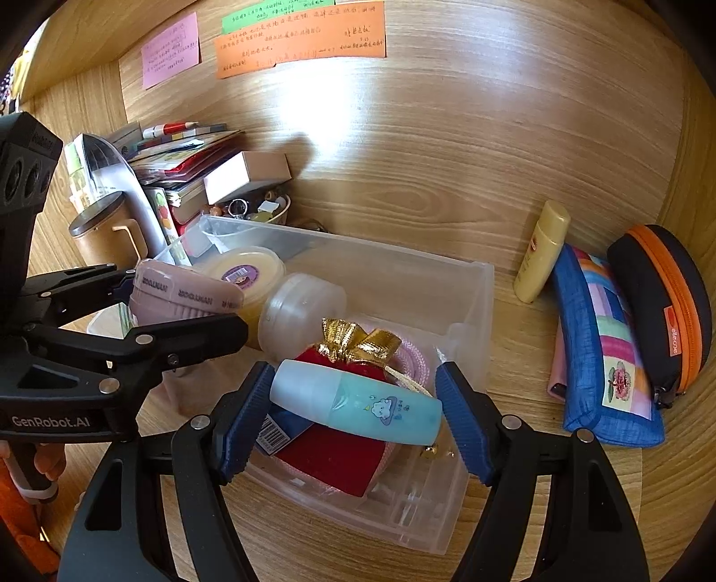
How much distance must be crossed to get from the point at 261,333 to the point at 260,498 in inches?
4.27

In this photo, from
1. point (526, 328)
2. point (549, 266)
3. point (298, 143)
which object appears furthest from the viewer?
point (298, 143)

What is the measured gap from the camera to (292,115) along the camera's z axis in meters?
0.249

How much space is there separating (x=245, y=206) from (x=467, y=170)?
0.750 feet

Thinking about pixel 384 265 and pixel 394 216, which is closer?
pixel 384 265

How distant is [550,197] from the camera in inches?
8.22

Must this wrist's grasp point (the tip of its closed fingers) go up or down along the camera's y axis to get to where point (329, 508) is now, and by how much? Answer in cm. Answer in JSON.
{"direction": "down", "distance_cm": 9.0}

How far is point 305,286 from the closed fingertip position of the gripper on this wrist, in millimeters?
67

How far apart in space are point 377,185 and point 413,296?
139 millimetres

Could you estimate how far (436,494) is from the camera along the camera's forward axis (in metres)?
0.130

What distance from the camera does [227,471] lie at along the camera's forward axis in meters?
0.061

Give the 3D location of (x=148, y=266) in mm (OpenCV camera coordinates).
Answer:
(-93, -14, 100)

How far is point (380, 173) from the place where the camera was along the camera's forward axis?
266mm

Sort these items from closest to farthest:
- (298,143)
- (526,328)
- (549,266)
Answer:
1. (549,266)
2. (526,328)
3. (298,143)

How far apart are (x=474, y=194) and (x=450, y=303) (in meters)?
0.127

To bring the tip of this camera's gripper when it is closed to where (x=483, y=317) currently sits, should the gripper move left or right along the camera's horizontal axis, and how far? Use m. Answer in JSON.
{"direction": "right", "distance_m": 0.068}

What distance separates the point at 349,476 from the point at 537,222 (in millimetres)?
253

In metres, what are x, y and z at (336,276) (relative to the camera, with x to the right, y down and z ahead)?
(-0.014, -0.017, 0.222)

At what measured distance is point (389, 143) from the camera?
9.49 inches

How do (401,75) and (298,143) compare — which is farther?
(298,143)

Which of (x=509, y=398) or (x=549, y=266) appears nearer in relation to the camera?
(x=509, y=398)

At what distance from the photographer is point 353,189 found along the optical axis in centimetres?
28.9

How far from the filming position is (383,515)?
125 mm

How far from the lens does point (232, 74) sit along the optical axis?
22.3 cm

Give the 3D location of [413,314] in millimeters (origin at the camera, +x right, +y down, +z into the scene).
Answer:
(48, 13, 219)

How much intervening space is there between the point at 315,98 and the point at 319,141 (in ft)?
0.166

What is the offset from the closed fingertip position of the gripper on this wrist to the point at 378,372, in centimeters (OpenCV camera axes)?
(1.1, 0.1, 0.6)
